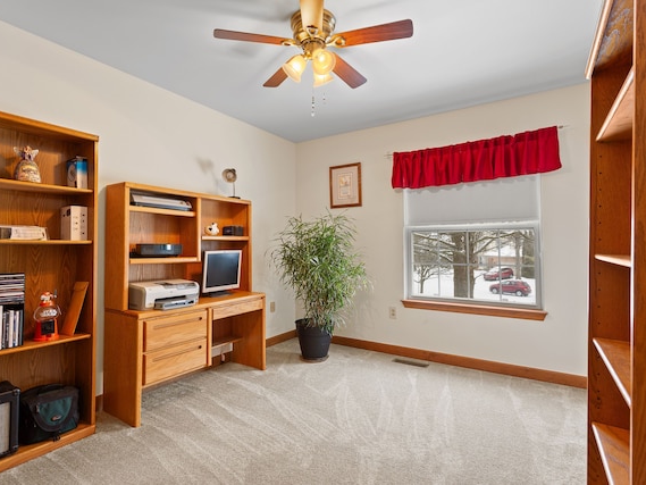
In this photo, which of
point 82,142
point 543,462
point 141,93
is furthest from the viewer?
point 141,93

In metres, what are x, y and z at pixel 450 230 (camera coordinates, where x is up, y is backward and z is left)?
(0.13, -3.66, -1.30)

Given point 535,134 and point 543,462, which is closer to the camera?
point 543,462

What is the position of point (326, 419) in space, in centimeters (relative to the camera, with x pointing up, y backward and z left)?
(-122, -243, -2)

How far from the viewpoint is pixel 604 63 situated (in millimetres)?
1409

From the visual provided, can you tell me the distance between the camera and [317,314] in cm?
357

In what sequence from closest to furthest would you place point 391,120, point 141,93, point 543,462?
point 543,462
point 141,93
point 391,120

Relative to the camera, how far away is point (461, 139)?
353 cm

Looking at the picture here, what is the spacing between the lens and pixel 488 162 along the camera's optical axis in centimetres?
331

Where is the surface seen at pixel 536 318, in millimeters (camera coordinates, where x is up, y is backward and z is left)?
(-668, -3148, -1871)

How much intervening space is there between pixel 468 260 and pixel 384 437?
2.02 m

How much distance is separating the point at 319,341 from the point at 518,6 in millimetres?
3038

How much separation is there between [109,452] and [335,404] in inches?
58.6

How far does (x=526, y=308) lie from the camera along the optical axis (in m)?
3.24

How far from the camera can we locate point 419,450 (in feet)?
6.84

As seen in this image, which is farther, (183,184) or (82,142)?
(183,184)

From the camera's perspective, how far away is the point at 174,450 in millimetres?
2049

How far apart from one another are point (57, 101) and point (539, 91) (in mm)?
3824

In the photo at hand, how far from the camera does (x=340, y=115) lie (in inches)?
143

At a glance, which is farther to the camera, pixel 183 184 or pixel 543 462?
pixel 183 184

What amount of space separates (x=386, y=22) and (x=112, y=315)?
272 cm

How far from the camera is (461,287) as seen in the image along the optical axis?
11.8 ft

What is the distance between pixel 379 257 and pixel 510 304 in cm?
135
